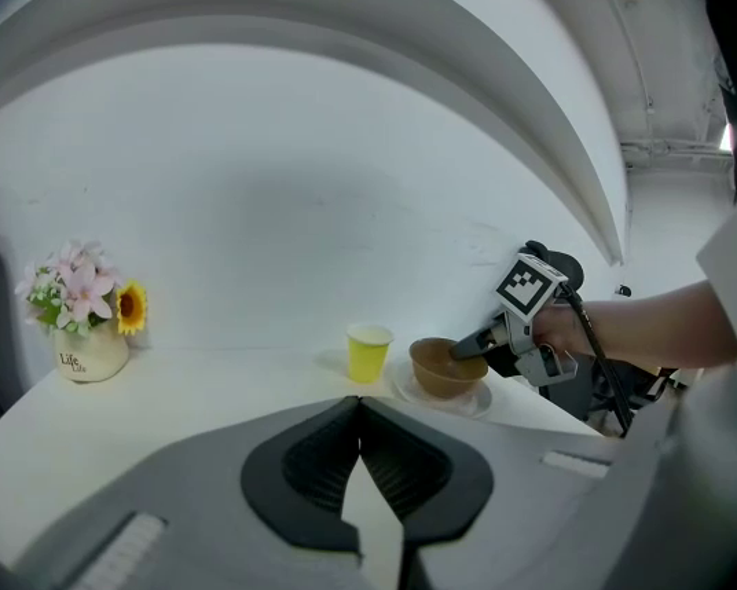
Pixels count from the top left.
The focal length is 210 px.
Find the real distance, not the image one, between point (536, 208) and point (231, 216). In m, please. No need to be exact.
0.91 m
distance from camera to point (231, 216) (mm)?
277 mm
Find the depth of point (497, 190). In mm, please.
496 mm
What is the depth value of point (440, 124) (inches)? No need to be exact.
15 in
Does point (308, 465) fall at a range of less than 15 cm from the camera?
yes
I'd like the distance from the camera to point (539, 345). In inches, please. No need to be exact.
9 in
